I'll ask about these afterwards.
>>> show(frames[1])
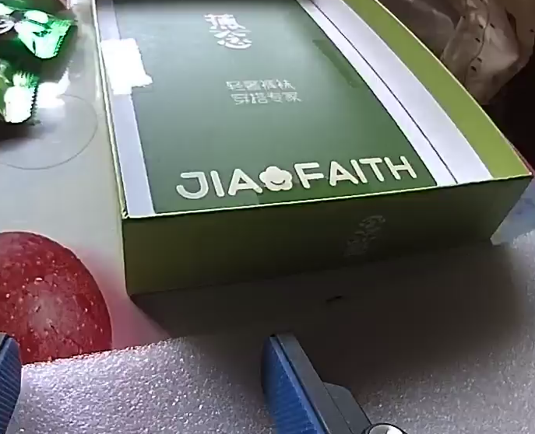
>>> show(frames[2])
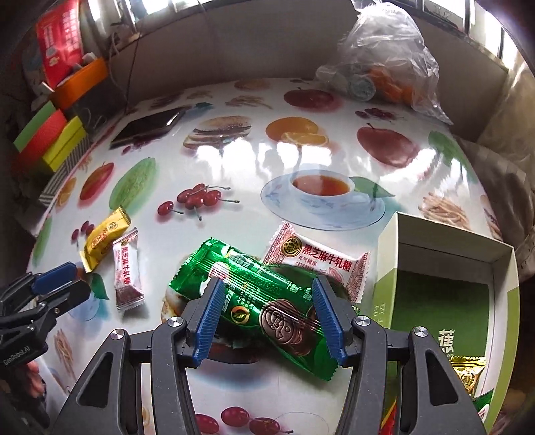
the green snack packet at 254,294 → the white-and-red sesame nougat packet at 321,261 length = 47mm
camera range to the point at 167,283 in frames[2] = 149mm
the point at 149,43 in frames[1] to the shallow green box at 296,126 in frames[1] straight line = 90mm
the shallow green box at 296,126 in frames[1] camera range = 203mm
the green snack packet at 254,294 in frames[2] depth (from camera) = 123mm
